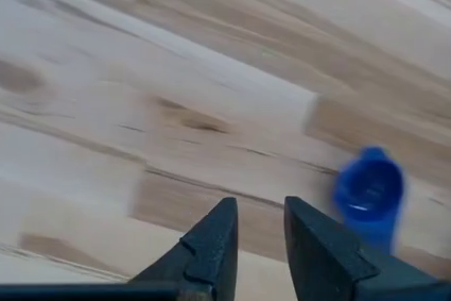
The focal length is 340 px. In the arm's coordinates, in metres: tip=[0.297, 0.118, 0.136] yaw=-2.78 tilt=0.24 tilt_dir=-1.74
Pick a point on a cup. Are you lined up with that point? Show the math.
Cup: pixel (368, 187)
Going straight down, the gripper lands at: (222, 147)
Offset right in the picture ≈ 0.111 m
Offset up in the picture ≈ -0.031 m
Picture right, in the arm's axes = (cos(yaw), sin(yaw)) = (cos(-2.78), sin(-2.78)) = (-0.935, -0.354)
Picture up, in the arm's axes = (-sin(yaw), cos(yaw)) = (0.354, -0.935)
Move = offset right * picture right + offset up * picture up = 0.111 * (-0.935, -0.354) + (-0.031) * (0.354, -0.935) = (-0.115, -0.010) m
Goal = tip + move = (0.297, 0.118) + (-0.115, -0.010) = (0.182, 0.108) m
Length of the move = sqrt((-0.115)^2 + (-0.010)^2) = 0.115 m
Lined up (within 0.02 m)? 0.115 >= 0.02, so no
